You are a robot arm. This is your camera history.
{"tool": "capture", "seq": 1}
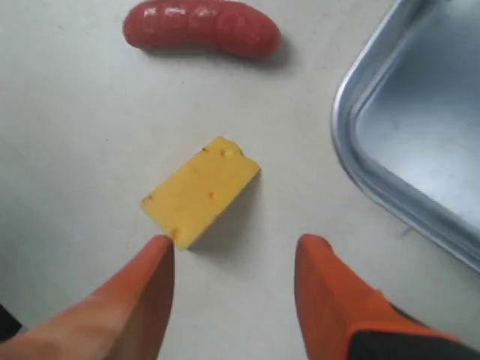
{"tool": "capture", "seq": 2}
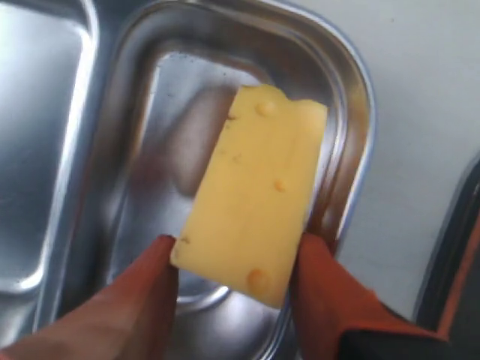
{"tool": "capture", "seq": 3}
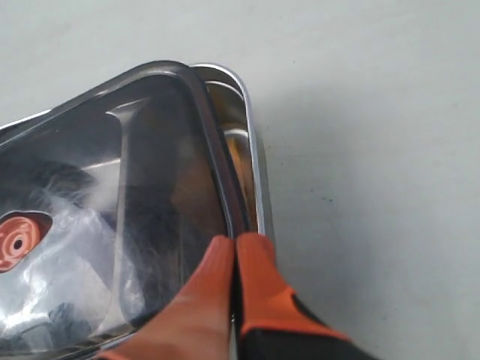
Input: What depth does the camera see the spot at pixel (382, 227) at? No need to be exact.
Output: Roughly 211 mm from the viewpoint.
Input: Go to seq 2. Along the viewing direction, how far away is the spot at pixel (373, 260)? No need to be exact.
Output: 203 mm or so.
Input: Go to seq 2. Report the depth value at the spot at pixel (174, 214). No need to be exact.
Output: Close to 178 mm.
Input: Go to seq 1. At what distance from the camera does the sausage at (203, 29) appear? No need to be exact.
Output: I'd estimate 208 mm.
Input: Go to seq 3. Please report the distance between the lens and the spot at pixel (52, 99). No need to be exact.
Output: 369 mm, roughly.
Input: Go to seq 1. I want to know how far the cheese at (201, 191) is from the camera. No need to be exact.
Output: 205 mm or so.
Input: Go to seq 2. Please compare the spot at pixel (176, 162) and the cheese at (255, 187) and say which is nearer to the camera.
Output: The cheese at (255, 187) is closest.
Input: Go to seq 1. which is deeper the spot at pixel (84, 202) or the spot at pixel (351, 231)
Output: It's the spot at pixel (84, 202).
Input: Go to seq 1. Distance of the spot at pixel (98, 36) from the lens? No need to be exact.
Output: 252 mm or so.
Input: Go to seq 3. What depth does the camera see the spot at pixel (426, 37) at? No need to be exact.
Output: That's 242 mm.
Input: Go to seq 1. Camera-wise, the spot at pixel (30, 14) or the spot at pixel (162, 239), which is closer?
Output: The closer one is the spot at pixel (162, 239).
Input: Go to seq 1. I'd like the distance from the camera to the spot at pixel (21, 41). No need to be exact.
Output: 264 mm from the camera.
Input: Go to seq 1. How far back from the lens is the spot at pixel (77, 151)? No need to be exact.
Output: 257 mm, roughly.
